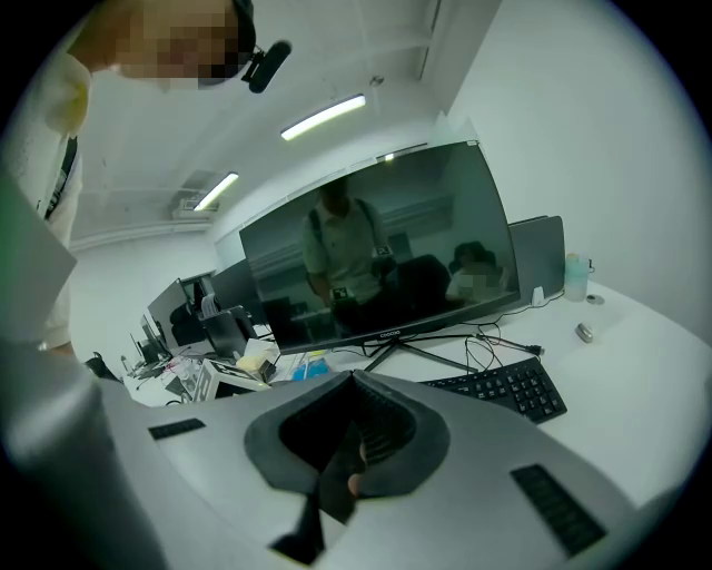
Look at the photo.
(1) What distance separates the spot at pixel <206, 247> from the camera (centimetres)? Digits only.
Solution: 335.7
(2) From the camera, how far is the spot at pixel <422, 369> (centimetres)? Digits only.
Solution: 35.2
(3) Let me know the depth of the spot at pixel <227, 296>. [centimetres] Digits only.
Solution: 91.9
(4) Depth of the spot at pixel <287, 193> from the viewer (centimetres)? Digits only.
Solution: 273.5
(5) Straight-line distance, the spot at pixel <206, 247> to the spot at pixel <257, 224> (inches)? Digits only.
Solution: 183.9
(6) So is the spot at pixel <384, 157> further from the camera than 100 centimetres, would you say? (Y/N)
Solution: Y
